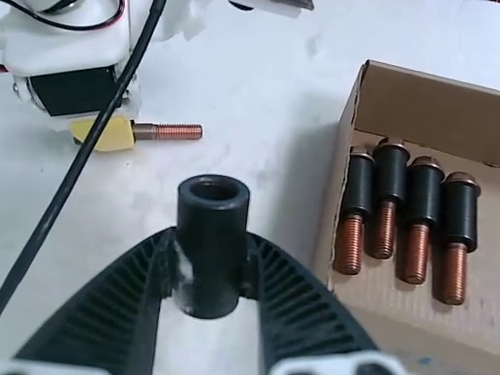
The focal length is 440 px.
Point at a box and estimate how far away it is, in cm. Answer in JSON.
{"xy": [489, 166], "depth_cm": 26.6}
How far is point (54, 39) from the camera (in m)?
0.171
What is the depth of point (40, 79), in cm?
17.5
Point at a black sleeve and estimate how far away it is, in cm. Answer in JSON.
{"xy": [212, 238], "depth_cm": 11.9}
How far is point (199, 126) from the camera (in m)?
0.263
